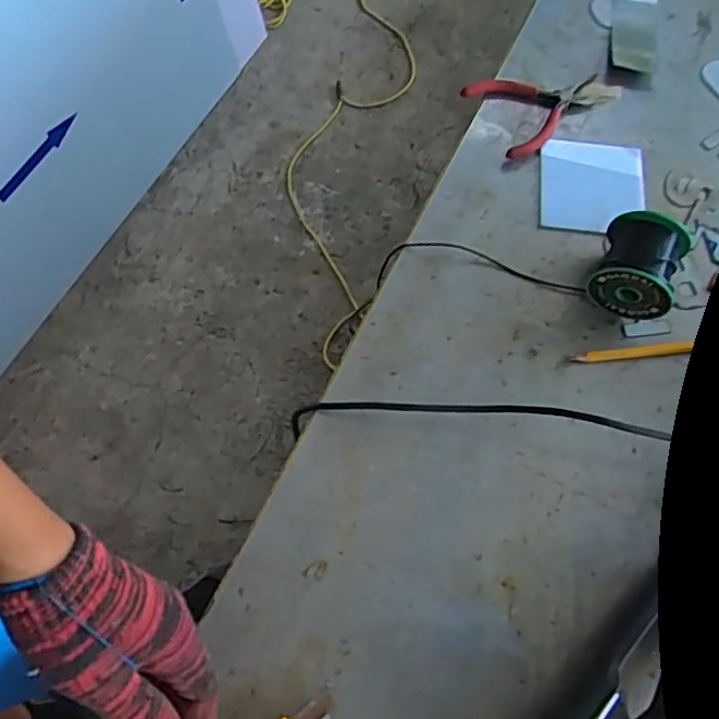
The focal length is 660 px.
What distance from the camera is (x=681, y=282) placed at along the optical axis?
0.626 m

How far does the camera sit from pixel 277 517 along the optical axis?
51.9 centimetres

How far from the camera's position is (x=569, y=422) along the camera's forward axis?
56.5 cm

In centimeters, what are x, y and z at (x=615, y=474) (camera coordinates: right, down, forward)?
(21.2, 9.5, 55.0)

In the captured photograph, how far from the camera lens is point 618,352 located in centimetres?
59.4

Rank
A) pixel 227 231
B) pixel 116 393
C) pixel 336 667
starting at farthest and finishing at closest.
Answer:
pixel 227 231
pixel 116 393
pixel 336 667

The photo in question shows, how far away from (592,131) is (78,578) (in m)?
0.630

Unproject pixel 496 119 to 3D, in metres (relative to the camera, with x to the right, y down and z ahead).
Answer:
(0.145, -0.254, 0.700)

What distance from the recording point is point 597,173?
2.142 feet

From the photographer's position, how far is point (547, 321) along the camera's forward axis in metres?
0.605

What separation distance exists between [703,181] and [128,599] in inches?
25.56

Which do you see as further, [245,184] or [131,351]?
[245,184]

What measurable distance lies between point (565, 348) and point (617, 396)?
60 mm

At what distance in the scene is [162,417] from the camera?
1332 mm

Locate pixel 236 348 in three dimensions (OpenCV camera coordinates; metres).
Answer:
(-0.257, -0.023, 1.382)

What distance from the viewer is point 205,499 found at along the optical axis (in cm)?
126.5

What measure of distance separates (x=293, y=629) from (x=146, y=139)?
1.280m

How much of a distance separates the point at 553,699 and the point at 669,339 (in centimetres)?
32.4

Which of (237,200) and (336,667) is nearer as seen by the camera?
(336,667)

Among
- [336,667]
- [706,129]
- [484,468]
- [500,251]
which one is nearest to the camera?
[336,667]

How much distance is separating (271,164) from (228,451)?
704 mm

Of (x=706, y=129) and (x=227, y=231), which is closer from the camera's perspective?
(x=706, y=129)

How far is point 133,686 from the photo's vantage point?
13.96 inches
